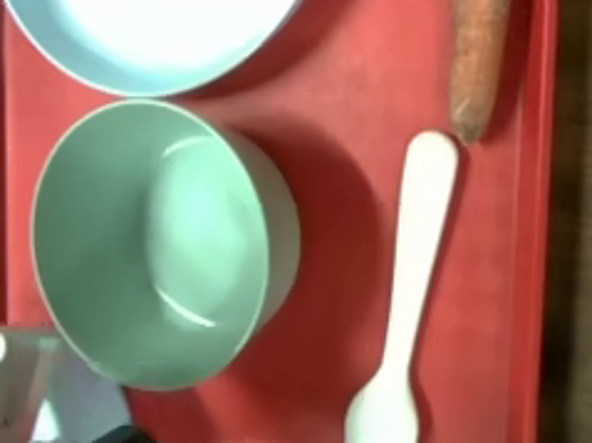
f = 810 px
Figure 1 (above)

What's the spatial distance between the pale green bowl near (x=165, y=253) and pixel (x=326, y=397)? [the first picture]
About 10.4 cm.
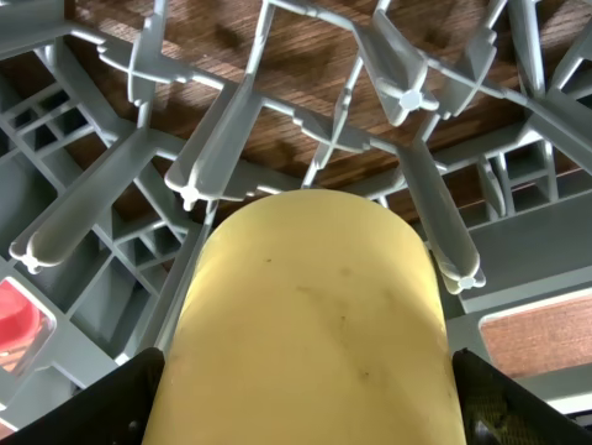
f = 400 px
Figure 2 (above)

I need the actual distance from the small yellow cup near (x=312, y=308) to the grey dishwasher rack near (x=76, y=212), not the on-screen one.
About 8.6 cm.
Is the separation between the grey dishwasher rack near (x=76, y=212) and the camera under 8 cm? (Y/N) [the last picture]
N.
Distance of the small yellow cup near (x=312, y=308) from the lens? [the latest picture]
About 7.8 cm.
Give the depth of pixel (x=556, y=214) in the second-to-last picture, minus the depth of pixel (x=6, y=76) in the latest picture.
13.2 cm.
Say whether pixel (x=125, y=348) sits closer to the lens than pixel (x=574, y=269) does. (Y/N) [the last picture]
N.
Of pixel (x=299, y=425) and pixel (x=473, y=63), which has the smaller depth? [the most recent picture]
Pixel (x=299, y=425).
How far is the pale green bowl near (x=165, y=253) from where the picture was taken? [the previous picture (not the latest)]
About 40.4 cm.
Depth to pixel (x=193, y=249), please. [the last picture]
About 19.1 cm.
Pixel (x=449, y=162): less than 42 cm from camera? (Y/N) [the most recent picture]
Y.
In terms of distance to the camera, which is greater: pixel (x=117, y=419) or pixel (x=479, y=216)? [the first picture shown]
Pixel (x=117, y=419).
